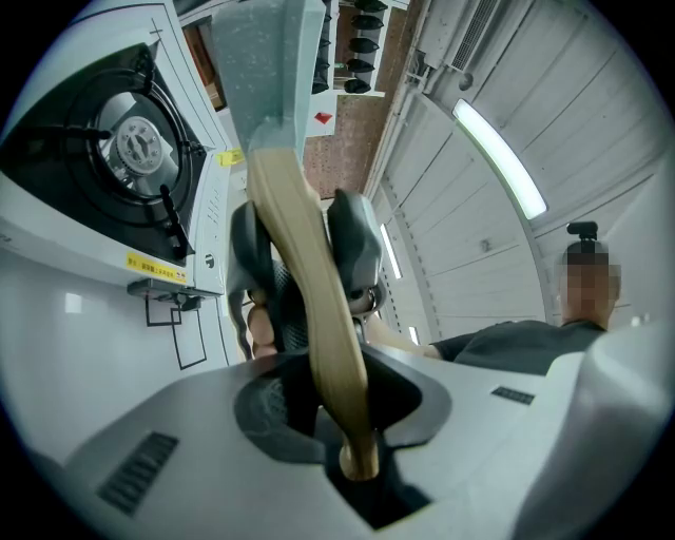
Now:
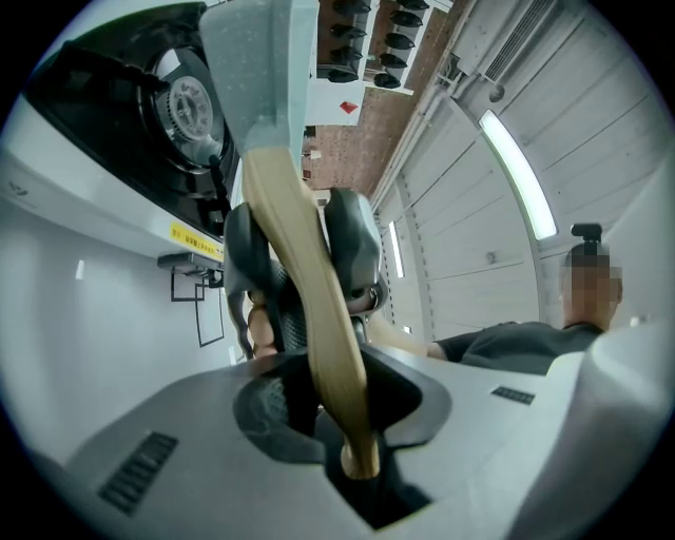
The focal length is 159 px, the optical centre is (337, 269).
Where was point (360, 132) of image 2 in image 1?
[339, 140]
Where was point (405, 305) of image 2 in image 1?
[406, 305]
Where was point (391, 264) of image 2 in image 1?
[388, 266]
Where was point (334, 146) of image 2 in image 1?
[316, 157]
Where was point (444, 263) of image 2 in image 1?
[439, 258]
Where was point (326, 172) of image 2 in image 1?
[311, 184]
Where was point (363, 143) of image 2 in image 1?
[343, 151]
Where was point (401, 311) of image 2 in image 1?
[403, 311]
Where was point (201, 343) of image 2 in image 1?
[182, 366]
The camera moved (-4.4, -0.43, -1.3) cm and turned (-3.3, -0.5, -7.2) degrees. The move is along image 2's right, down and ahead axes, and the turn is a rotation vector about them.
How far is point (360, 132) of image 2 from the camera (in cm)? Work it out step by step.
In image 1: (339, 140)
Lens distortion: too large to triangulate
Estimated depth ≈ 205.8 cm
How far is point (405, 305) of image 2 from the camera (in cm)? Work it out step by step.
In image 1: (406, 305)
Lens distortion: small
With the camera's turn undone = (406, 305) rotated by (3.3, 0.5, 7.2) degrees = (402, 304)
Parallax in x = 402 - 405 = -3 px, too small to triangulate
Estimated depth ≈ 329.2 cm
